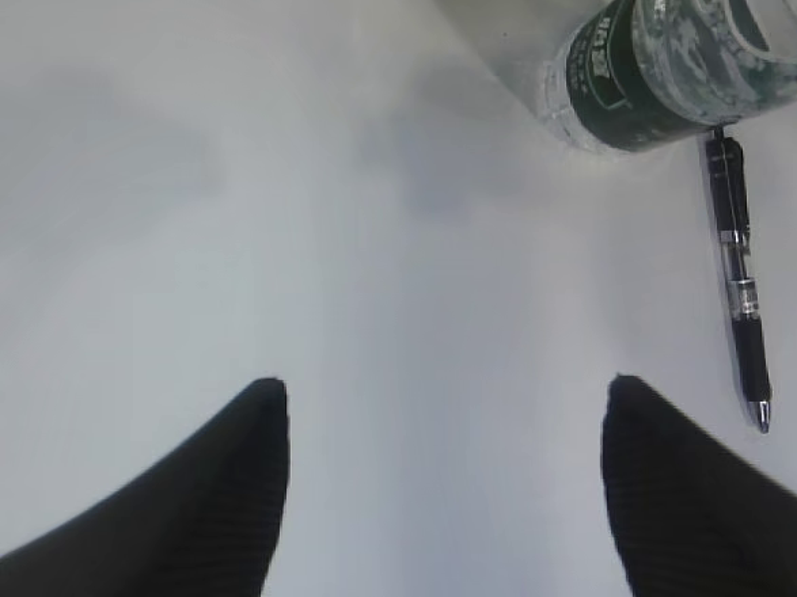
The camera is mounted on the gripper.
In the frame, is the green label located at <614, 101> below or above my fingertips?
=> Above
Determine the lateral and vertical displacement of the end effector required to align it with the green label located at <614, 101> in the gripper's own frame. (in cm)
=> 5.9 cm to the right, then 3.8 cm up
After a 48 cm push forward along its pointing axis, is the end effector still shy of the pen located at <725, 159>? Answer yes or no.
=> No
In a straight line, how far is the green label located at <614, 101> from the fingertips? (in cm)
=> Approx. 15.1 cm
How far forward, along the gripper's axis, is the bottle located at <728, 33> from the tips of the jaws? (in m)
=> Approx. 0.082 m
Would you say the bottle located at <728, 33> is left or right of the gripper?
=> Right
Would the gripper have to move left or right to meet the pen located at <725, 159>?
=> Right
